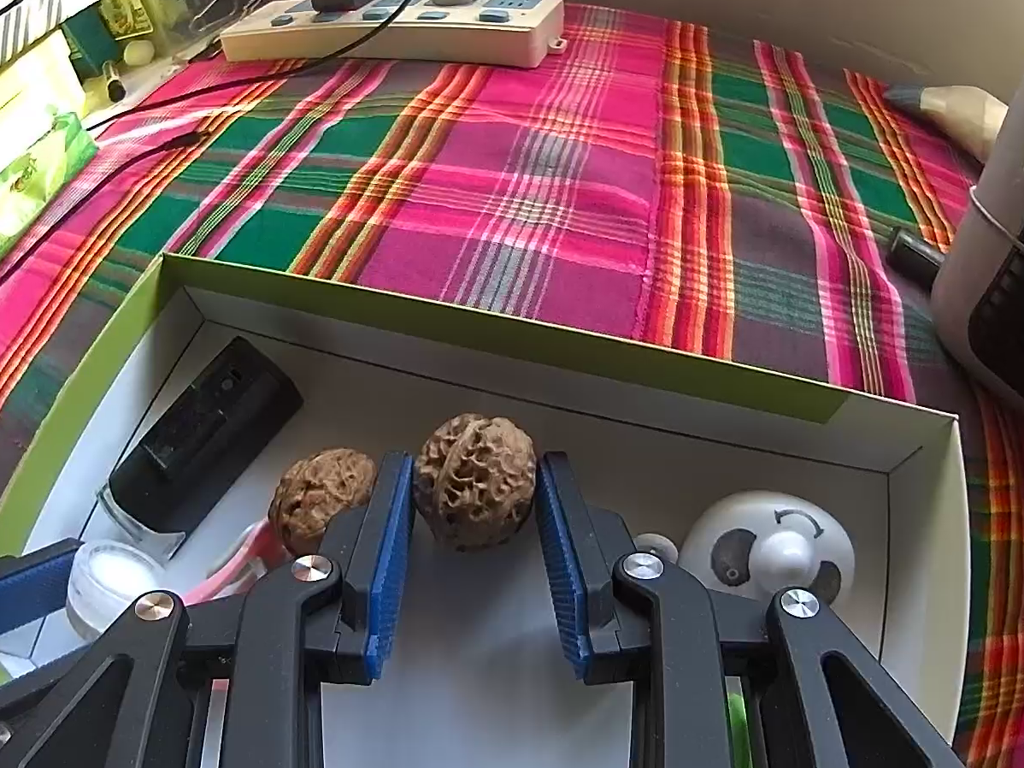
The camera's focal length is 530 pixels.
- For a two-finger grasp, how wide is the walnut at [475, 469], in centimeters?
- Roughly 2.5 cm.
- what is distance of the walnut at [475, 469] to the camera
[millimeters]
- It's roughly 107 mm from the lens.
